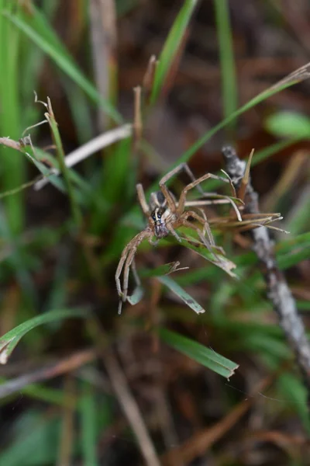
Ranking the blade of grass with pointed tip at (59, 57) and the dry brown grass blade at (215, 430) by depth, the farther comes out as the dry brown grass blade.
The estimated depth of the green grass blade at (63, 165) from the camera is 0.22 m.
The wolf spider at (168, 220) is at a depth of 0.20 m.
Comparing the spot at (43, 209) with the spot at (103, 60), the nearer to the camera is the spot at (103, 60).
